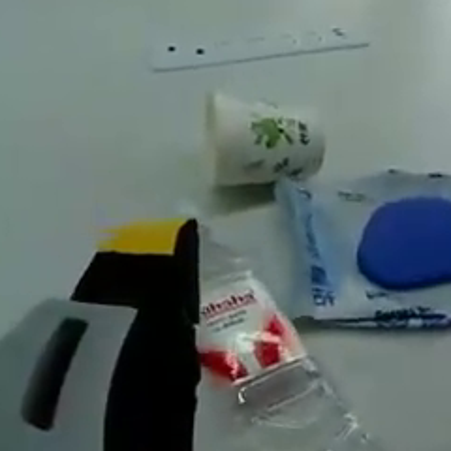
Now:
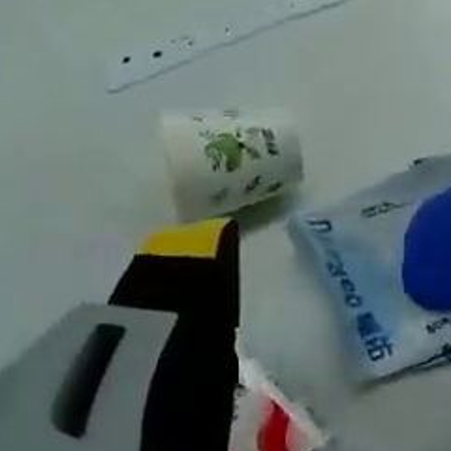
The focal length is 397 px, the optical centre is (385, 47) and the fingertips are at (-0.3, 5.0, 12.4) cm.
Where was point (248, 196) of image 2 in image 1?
[276, 173]
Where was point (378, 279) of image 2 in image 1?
[336, 246]
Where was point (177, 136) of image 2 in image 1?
[226, 110]
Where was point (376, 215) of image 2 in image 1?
[351, 201]
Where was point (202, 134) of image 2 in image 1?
[250, 114]
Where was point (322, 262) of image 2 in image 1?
[297, 219]
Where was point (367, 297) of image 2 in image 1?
[324, 256]
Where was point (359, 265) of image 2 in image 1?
[324, 232]
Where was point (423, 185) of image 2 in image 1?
[390, 190]
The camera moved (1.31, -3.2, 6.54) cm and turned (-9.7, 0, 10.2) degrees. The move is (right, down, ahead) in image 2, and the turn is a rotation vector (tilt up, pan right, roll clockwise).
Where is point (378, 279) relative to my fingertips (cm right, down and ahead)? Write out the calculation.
In image 1: (336, 246)
Lens distortion: large, but it mostly cancels out here
With the camera's turn undone = (336, 246) rotated by (9.7, 0, -10.2) degrees = (367, 173)
Shift in y = 173 − 279 = -106 px
Pixels from centre = 173 − 47 = 126 px
Depth = (focal length × move down − pixels from centre × move ahead) / shift = (397 × (-3.2) − 126 × 6.54) / (-106) = (-1270.4 − 824.04) / (-106) = -2094.44 / (-106) = 19.8 cm
Right of the camera ≈ -0.4 cm
Down from the camera ≈ 13.2 cm
From the fingertips = (right, down, depth) − fingertips = (-0.4, 13.2, 19.8) − (-0.3, 5.0, 12.4) = (-0.1, 8.2, 7.4) cm
Between the fingers? no
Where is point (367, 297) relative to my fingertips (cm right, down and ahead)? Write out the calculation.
In image 1: (324, 256)
Lens distortion: too large to triangulate
Estimated depth ≈ 18.6 cm
Right of the camera ≈ -1.0 cm
Down from the camera ≈ 13.7 cm
From the fingertips = (right, down, depth) − fingertips = (-1.0, 13.7, 18.6) − (-0.3, 5.0, 12.4) = (-0.7, 8.7, 6.2) cm
Between the fingers? no
